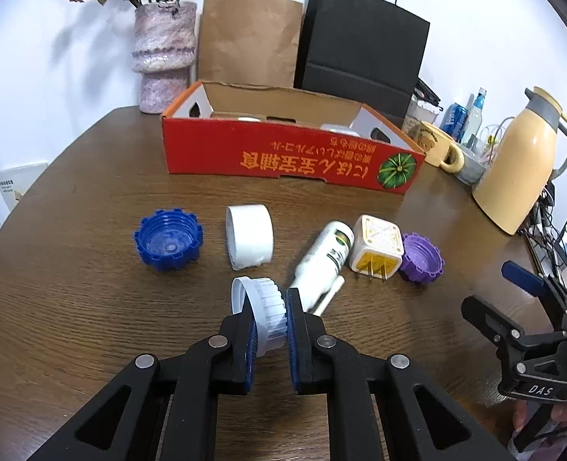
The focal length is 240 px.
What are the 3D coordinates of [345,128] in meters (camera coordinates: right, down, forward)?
(0.093, -0.151, 0.329)

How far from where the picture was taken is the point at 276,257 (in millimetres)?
193

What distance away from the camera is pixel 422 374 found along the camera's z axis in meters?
0.054

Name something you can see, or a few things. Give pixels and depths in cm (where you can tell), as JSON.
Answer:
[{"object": "ribbed white cap", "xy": [265, 313], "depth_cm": 9.7}, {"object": "white ring", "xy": [250, 241]}, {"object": "spray bottle", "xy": [322, 258], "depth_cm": 16.4}, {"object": "blue cap", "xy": [168, 245], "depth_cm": 17.4}, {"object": "red cardboard box", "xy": [273, 161], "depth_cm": 25.6}, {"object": "plug adapter", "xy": [377, 247], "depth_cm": 17.7}]

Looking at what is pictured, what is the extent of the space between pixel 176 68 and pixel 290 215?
1.185ft

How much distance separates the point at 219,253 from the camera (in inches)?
7.30

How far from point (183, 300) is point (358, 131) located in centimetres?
42.8

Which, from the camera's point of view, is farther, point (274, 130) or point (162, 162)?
point (162, 162)

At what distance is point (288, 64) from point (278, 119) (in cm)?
12.3

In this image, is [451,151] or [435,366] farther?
[451,151]

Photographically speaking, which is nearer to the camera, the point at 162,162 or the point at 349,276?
the point at 349,276

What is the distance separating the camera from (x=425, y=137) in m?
0.437

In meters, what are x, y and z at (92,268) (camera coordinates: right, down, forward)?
(-0.152, 0.031, 0.146)

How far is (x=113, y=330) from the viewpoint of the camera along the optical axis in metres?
0.120

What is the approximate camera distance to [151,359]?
0.059 metres

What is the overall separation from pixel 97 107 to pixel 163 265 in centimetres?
58.7

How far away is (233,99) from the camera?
391mm

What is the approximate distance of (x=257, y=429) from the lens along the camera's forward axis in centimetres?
10.0
